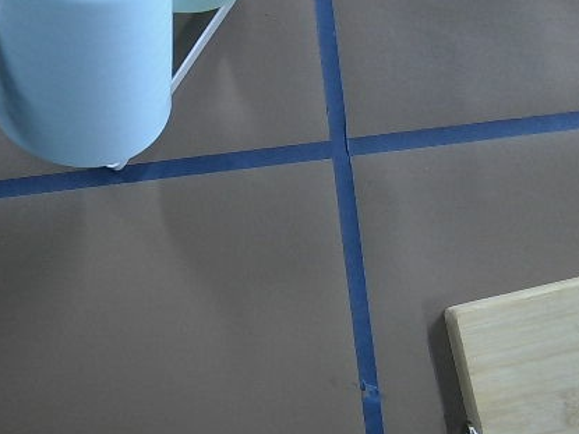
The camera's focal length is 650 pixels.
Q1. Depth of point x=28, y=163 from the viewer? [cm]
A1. 34.5

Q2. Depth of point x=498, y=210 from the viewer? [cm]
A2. 36.6

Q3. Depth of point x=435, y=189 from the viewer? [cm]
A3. 36.4

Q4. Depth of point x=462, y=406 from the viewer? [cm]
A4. 35.5

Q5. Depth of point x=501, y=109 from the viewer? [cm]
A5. 37.0

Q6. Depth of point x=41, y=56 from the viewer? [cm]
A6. 21.2

